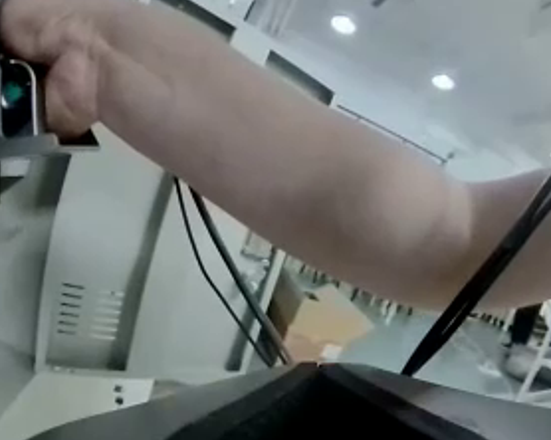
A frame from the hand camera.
In camera coordinates, the spot at [100, 78] has a depth of 0.138m.
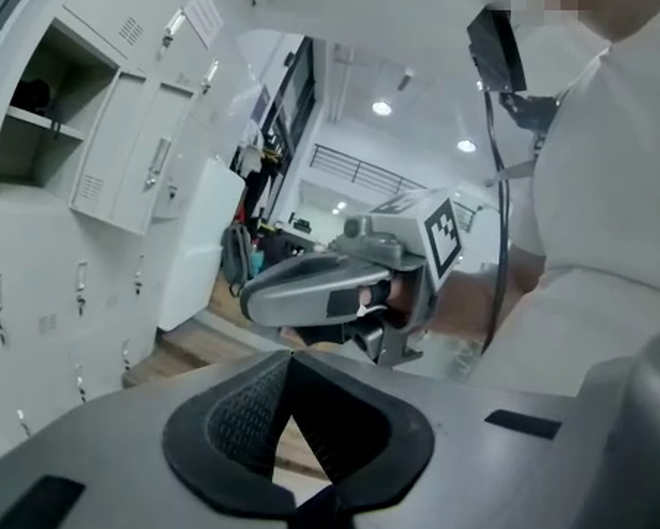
In camera coordinates, the spot at [90, 252] has a depth of 0.449m.
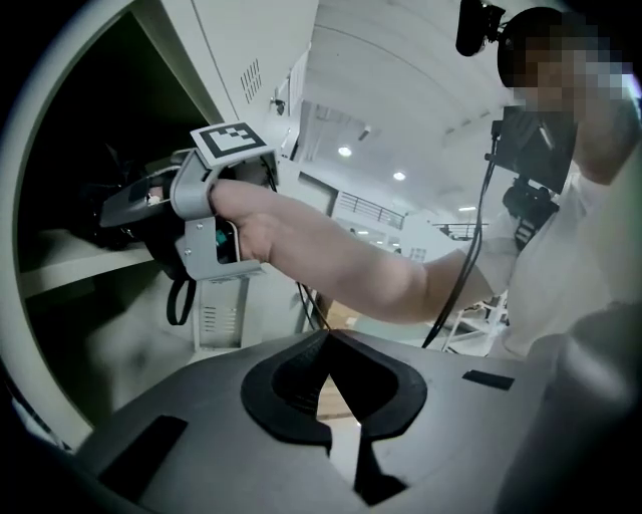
In camera coordinates, the spot at [285, 212] has a depth of 0.130m.
